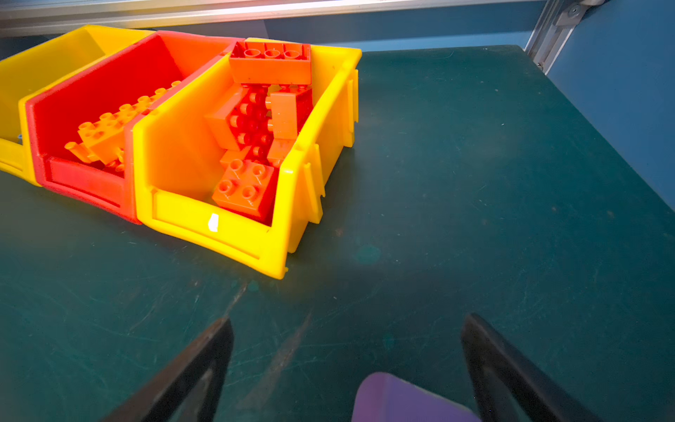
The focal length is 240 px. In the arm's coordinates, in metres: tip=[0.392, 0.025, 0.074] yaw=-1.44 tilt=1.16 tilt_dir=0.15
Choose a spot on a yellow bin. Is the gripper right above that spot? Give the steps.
Yellow bin: at (64, 60)
Going straight down, the gripper lands at: (341, 355)
Error right in the picture ≈ -0.312 m
Error up in the picture ≈ 0.267 m
Picture right, in the arm's axes = (cos(yaw), sin(yaw)) = (cos(-1.44), sin(-1.44)) = (0.130, -0.991)
Picture up, in the arm's axes = (-sin(yaw), cos(yaw)) = (0.991, 0.130)
Move = error right × picture right + error up × picture up = -0.312 × (0.130, -0.991) + 0.267 × (0.991, 0.130) = (0.224, 0.344) m
Goal = tip + move = (0.392, 0.025) + (0.224, 0.344) = (0.616, 0.369) m
Distance to move = √(0.224² + 0.344²) = 0.411 m
Lined up (within 0.02 m)? 0.411 ≥ 0.02, so no
